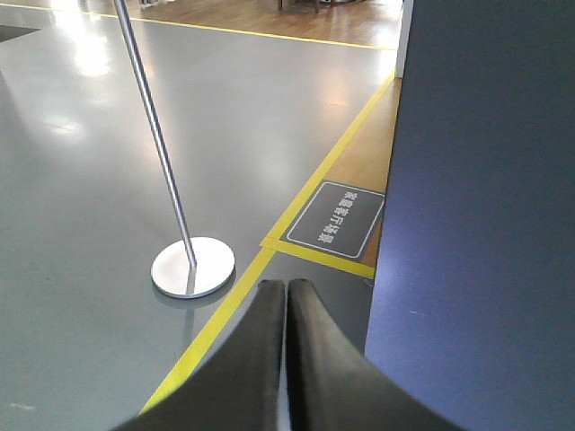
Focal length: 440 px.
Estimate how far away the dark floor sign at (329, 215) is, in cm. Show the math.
Real size ≈ 29.6 cm
Edges: (302, 208), (372, 227)
Size in pixels = sqrt((372 - 302)^2 + (227 - 208)^2) = 73 px
Distance from the camera = focal length * real size / size in pixels = 440 * 29.6 / 73 = 178.4 cm
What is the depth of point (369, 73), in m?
3.200
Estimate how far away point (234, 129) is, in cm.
248.5
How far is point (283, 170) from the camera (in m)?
2.114
